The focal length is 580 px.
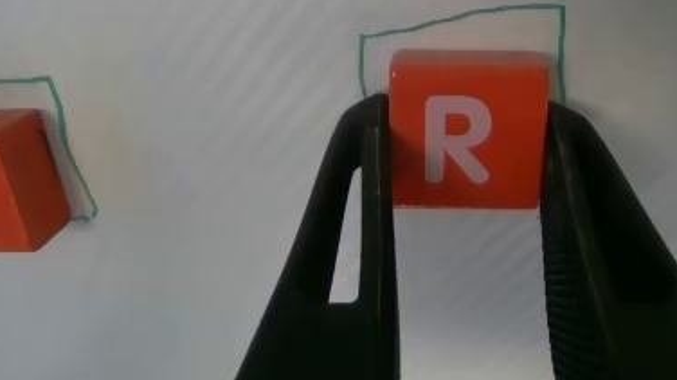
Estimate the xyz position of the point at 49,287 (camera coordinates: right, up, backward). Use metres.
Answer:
(-0.075, -0.025, -0.164)

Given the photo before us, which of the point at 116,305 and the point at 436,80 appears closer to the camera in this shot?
the point at 436,80

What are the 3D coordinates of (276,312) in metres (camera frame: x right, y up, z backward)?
(-0.008, -0.016, -0.081)

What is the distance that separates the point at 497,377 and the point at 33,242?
0.118m

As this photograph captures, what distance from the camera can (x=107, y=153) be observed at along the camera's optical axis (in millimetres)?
142

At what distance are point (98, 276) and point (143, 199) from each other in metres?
0.028

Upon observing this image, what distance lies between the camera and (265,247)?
0.147 meters

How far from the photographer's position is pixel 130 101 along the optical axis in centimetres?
13.5

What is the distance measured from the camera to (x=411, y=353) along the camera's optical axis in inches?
6.15

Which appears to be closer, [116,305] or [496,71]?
[496,71]

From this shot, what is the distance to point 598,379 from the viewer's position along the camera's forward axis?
0.237ft

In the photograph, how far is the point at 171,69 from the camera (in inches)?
5.10

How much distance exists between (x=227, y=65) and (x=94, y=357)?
0.097m

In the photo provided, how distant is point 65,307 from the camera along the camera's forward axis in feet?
0.547

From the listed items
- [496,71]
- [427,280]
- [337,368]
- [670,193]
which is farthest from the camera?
[427,280]

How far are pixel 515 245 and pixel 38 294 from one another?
0.410 feet

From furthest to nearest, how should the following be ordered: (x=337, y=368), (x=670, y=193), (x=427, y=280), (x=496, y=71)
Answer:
(x=427, y=280) > (x=670, y=193) > (x=496, y=71) > (x=337, y=368)

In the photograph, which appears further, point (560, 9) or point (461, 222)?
point (461, 222)

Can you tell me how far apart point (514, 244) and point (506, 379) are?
42mm

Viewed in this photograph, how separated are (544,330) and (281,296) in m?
0.089

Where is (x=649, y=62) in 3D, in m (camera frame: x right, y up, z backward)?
(0.064, 0.026, -0.111)

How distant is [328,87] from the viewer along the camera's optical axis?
12.5cm

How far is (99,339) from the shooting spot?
0.559ft
